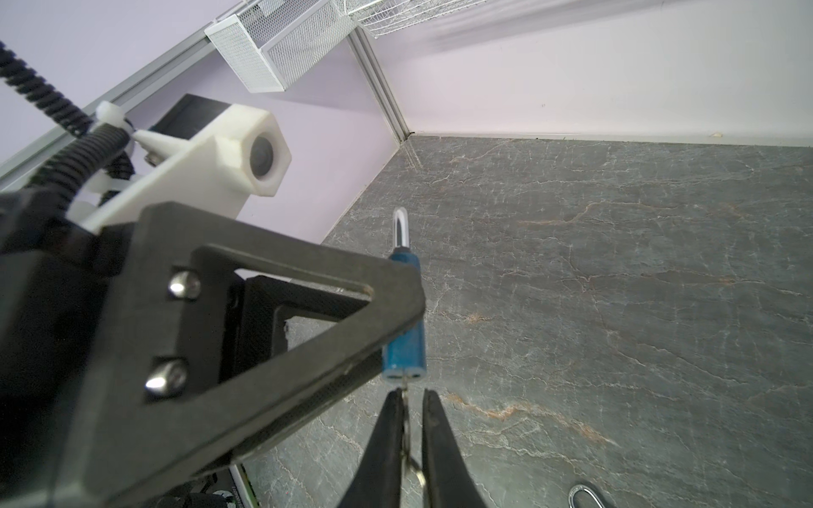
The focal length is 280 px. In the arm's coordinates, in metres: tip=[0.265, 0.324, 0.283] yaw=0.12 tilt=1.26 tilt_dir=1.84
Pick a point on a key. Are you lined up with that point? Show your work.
Key: pixel (405, 393)
Where the gripper would land, going straight down: (407, 407)
Gap right in the image ≈ 0.003 m
Gap up in the image ≈ 0.002 m
Image right, in the arm's axes = (cos(yaw), sin(yaw)) = (cos(0.12), sin(0.12)) = (0.993, 0.120)
Image up, in the arm's axes = (-sin(yaw), cos(yaw)) = (-0.120, 0.993)
Move = gap right · image right + gap up · image up = 0.003 · (0.993, 0.120) + 0.002 · (-0.120, 0.993) = (0.003, 0.002) m
Target = tip + move = (0.265, 0.324) + (0.003, 0.002) = (0.268, 0.326) m
Distance to move = √(0.003² + 0.002²) = 0.004 m
Lined up (within 0.02 m)? 0.004 < 0.02, so yes
